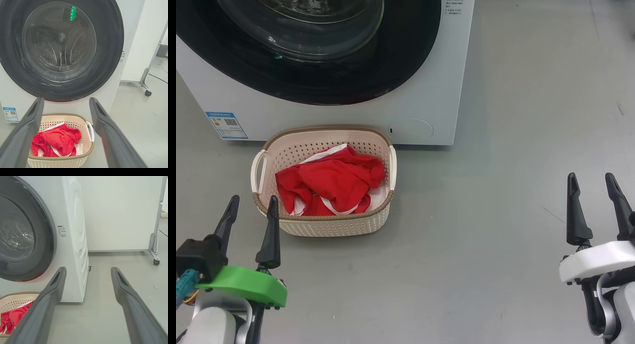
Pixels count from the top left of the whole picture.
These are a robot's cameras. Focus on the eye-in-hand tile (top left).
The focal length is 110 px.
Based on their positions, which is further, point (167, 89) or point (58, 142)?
point (167, 89)

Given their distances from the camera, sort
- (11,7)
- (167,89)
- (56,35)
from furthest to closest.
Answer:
(167,89) → (56,35) → (11,7)

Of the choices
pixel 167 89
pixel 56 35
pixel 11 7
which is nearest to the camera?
pixel 11 7

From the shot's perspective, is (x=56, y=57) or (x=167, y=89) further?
(x=167, y=89)

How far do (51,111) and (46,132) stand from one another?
0.114 meters

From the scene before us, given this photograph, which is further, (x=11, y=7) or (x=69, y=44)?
(x=69, y=44)

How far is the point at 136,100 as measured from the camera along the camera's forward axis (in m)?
1.072

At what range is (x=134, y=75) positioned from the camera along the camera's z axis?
3.961ft

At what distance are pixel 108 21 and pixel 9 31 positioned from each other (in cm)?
33.3

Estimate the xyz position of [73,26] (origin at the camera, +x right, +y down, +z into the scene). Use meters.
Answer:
(-0.038, -0.213, 0.426)

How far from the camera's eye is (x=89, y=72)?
0.479 m

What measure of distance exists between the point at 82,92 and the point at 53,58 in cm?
19.5

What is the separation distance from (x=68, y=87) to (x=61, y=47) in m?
0.173

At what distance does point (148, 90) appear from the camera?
1.156 meters

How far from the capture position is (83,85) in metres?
0.492

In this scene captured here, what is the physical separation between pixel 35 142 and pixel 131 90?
3.371 feet

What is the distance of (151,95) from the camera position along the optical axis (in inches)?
48.15

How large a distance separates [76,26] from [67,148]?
0.480 meters

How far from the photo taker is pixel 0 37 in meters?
0.346

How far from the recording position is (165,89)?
139.5 cm

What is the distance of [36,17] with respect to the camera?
384 millimetres

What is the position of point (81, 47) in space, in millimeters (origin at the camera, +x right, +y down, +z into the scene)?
(-12, -147, 460)

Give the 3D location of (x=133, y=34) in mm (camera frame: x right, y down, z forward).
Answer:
(177, -179, 440)
